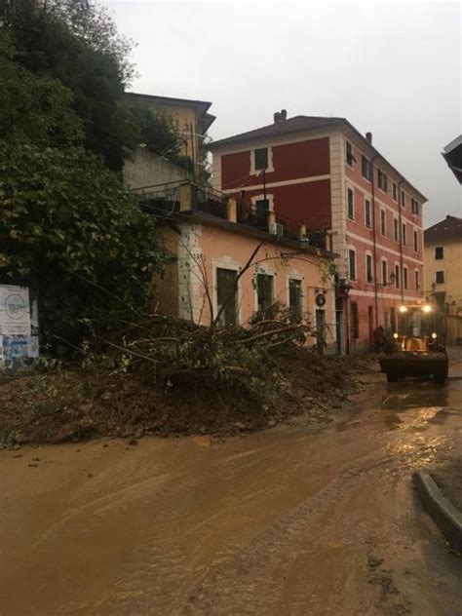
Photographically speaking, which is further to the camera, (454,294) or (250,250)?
(454,294)

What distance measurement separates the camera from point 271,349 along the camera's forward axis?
1373 cm

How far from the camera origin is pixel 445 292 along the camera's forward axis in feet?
189

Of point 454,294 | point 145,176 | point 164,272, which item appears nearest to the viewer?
point 164,272

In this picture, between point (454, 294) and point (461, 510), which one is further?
point (454, 294)

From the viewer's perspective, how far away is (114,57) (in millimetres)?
20953

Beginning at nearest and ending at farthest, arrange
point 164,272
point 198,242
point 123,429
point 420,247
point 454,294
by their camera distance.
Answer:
1. point 123,429
2. point 164,272
3. point 198,242
4. point 420,247
5. point 454,294

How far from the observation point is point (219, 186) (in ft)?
105

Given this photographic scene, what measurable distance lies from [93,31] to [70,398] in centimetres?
1608

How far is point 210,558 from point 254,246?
16.7 metres

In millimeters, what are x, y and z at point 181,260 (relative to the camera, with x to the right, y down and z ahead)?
(-1498, -1439, 17359)

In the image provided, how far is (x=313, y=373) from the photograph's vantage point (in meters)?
15.0

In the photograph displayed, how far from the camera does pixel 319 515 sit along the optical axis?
5.82m

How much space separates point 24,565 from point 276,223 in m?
18.5

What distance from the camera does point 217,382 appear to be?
10.6 meters

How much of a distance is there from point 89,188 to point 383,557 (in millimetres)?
10180

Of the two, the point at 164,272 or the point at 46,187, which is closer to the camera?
the point at 46,187

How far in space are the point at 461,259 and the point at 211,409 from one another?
5274cm

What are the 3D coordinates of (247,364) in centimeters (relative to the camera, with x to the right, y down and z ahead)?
(30, 105, 1066)

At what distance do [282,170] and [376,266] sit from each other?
30.6 ft

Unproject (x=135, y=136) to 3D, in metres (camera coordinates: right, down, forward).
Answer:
(-3.52, -6.34, 21.14)

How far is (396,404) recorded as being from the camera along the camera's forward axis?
545 inches

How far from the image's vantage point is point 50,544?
5145mm
